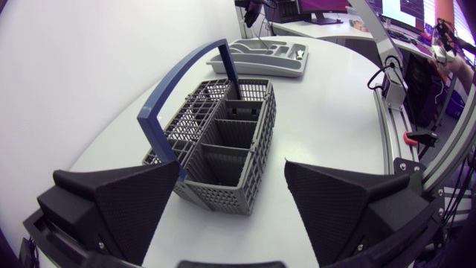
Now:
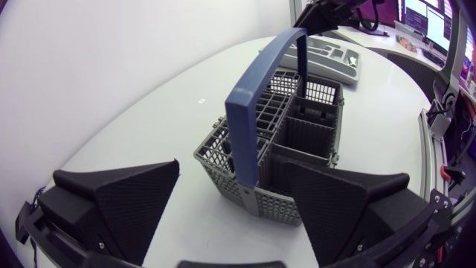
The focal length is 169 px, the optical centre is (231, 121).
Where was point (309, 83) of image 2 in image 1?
[241, 86]
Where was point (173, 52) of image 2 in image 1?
[130, 76]
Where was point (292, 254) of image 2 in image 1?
[250, 242]
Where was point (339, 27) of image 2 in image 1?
[288, 23]
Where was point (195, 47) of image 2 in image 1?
[150, 68]
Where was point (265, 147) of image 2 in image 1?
[193, 147]
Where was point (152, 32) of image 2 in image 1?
[108, 60]
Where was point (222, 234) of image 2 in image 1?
[185, 231]
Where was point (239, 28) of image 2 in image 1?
[191, 43]
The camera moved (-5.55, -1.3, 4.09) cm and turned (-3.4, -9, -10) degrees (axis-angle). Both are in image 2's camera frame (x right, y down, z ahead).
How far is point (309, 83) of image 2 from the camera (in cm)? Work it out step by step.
Match in image 1: (241, 86)
Lens distortion: too large to triangulate
Estimated depth: about 28.3 cm
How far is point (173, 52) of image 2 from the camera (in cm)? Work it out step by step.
Match in image 1: (130, 76)
Lens distortion: too large to triangulate
Estimated depth: about 63.9 cm
